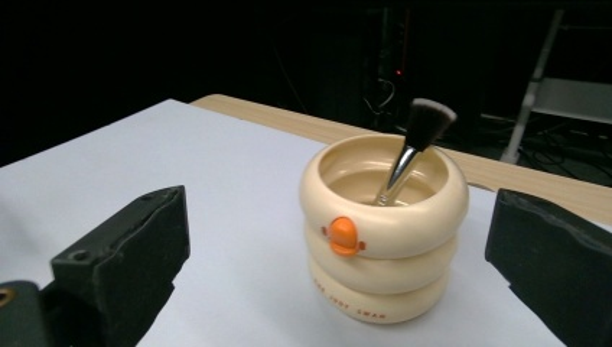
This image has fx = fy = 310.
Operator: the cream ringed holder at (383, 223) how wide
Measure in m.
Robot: roughly 0.095 meters
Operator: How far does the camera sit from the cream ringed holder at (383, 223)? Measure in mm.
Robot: roughly 156 millimeters
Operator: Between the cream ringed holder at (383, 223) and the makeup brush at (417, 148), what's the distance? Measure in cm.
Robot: roughly 6.8 centimeters
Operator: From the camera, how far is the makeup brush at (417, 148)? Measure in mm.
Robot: roughly 198 millimeters
